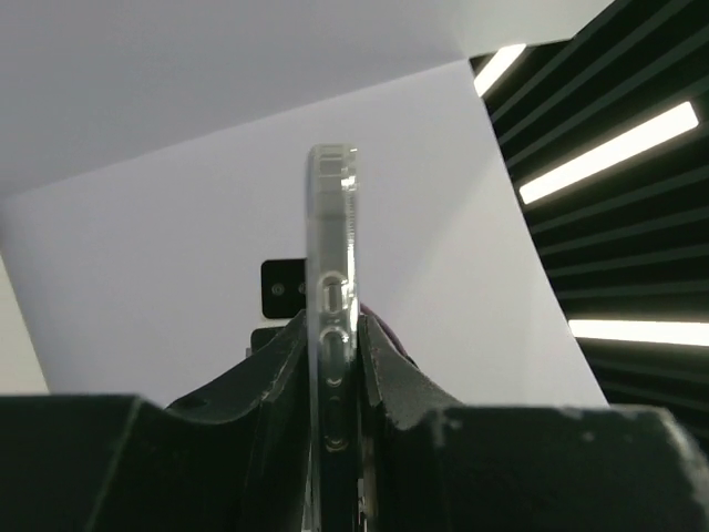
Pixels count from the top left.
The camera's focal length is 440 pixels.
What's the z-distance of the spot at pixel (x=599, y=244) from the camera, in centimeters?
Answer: 234.3
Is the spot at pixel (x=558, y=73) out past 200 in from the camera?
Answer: no
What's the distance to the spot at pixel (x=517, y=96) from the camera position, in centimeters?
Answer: 249.9
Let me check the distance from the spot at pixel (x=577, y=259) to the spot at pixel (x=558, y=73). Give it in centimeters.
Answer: 104.6
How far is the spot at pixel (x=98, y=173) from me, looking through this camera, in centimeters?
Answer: 76.9
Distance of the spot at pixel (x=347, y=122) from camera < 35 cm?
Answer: no
